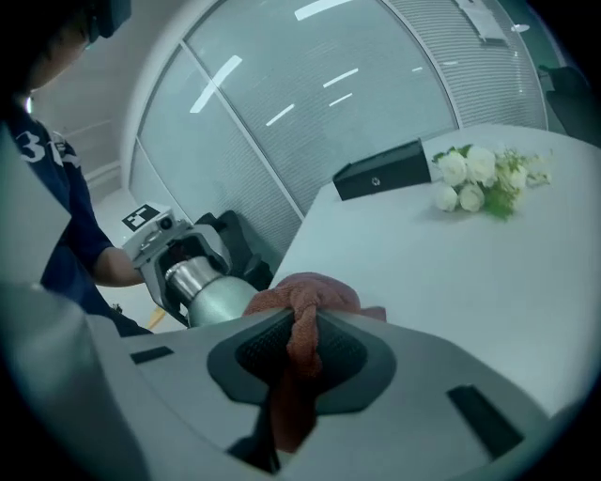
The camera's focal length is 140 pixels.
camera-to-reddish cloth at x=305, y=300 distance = 4 in
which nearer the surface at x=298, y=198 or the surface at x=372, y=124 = The surface at x=372, y=124
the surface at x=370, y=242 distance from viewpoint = 8 in
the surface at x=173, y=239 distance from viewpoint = 6 in
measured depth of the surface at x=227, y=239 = 38 in
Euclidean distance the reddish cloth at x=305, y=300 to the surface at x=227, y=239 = 41 in
